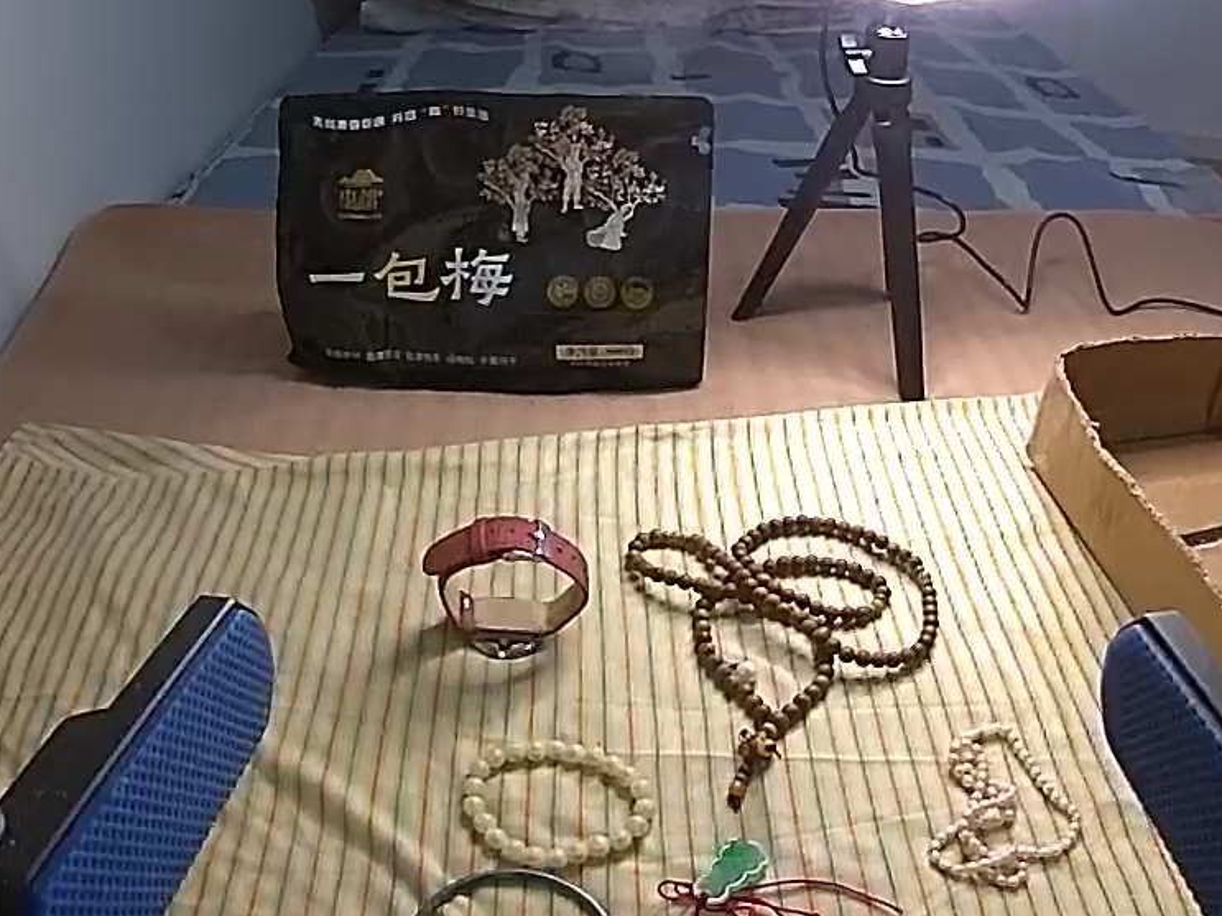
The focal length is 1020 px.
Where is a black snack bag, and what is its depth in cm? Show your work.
Position in the image: (504, 242)
Opposite edges: (276, 235), (707, 246)
Size in the image = sqrt((707 - 276)**2 + (246 - 235)**2) = 431 px
Actual size ~ 23.1 cm
Distance = focal length * actual size / size in the image = 1020 * 23.1 / 431 = 54.7 cm
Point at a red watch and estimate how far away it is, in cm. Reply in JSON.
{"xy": [504, 627], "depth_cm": 38.6}
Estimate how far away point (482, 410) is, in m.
0.526
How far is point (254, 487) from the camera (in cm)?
44.8
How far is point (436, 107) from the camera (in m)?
0.514
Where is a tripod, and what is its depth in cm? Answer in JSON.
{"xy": [879, 63], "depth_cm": 51.8}
